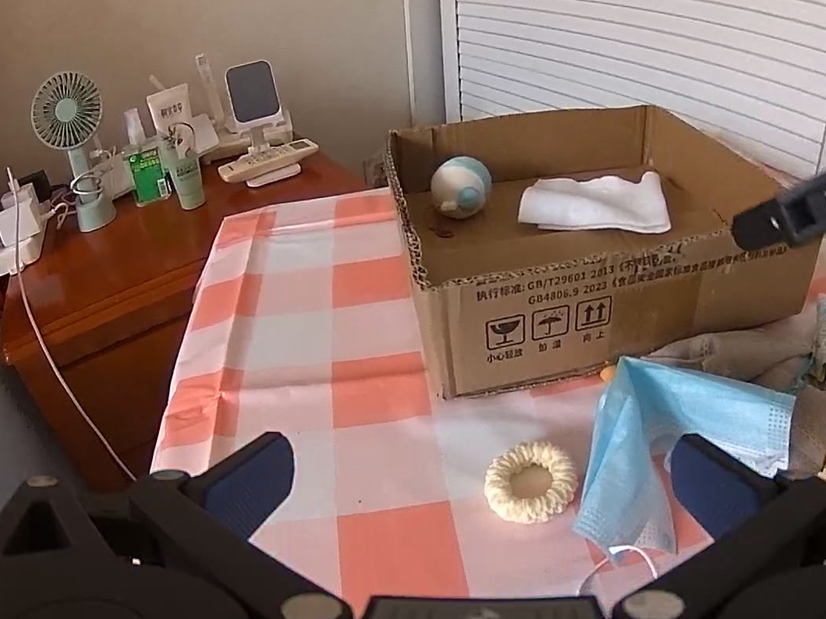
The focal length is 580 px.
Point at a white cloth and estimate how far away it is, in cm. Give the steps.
Location: (556, 204)
Endpoints: (519, 213), (664, 201)
Size in the image = √((664 − 519)² + (213 − 201)²) = 145 px
Actual size ≈ 11.1 cm
Distance from the camera = focal length × actual size ÷ size in the image = 580 × 11.1 ÷ 145 = 44.4 cm
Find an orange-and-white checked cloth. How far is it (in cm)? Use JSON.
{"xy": [300, 341], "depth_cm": 35.3}
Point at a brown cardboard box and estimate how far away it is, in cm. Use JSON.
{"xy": [517, 302], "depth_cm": 28.0}
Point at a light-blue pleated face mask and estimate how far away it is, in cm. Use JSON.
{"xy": [651, 405], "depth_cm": 26.1}
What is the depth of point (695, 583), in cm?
6.2
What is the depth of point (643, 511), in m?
0.218
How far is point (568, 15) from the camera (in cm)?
74.5
